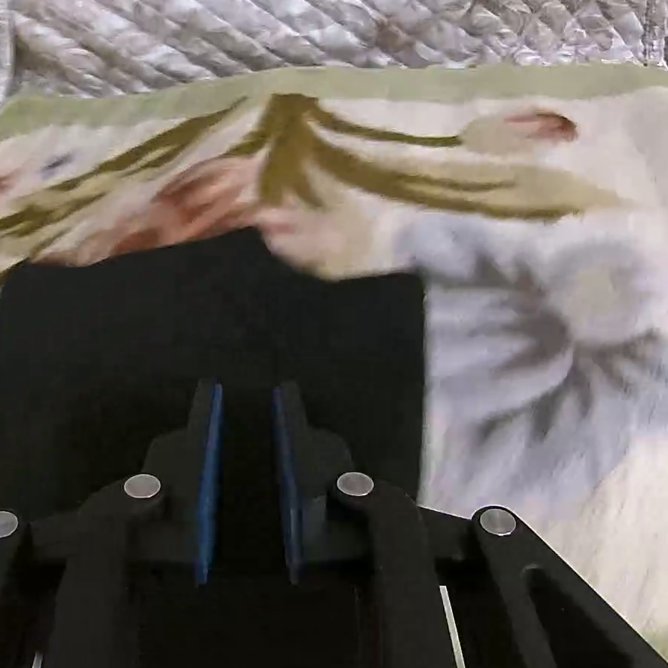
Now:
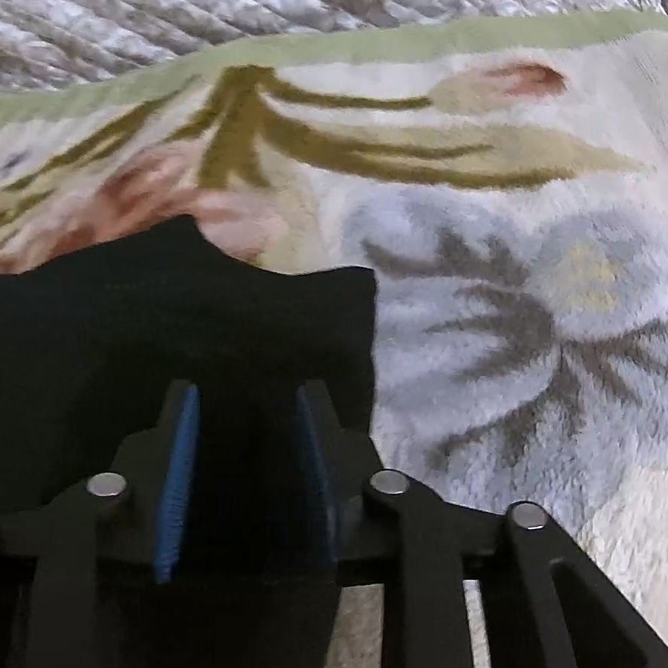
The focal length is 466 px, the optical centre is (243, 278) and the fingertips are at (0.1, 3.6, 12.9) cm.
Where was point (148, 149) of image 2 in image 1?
[205, 162]
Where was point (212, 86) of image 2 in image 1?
[262, 110]
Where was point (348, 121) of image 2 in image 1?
[390, 153]
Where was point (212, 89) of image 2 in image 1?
[262, 112]
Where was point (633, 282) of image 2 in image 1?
[631, 300]
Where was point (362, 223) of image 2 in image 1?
[409, 244]
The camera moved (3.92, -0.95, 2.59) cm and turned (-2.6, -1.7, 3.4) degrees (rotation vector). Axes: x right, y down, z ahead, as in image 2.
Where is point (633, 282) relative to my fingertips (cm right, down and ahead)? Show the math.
Match in image 1: (631, 300)
Lens distortion: large, but it mostly cancels out here
Without the rotation = (631, 300) rotated by (2.6, 1.7, -3.4) degrees = (655, 255)
Parallax in y = 255 − 282 = -27 px
Pixels from centre = 255 − 278 = -23 px
Depth = (focal length × move down − pixels from centre × move ahead) / parallax = (466 × (-0.95) − (-23) × 2.59) / (-27) = (-442.7 − (-59.57)) / (-27) = -383.13 / (-27) = 14.2 cm
Right of the camera ≈ 16.1 cm
Down from the camera ≈ 0.2 cm
Offset = (right, down, depth) − fingertips = (16.1, 0.2, 14.2) − (0.1, 3.6, 12.9) = (16.0, -3.4, 1.3) cm
Between the fingers? no
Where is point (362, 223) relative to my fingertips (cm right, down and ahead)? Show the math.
Match in image 1: (409, 244)
Lens distortion: too large to triangulate
Depth by eye ≈ 20.4 cm
Right of the camera ≈ 5.4 cm
Down from the camera ≈ -2.5 cm
Offset = (right, down, depth) − fingertips = (5.4, -2.5, 20.4) − (0.1, 3.6, 12.9) = (5.3, -6.1, 7.5) cm
Between the fingers? no
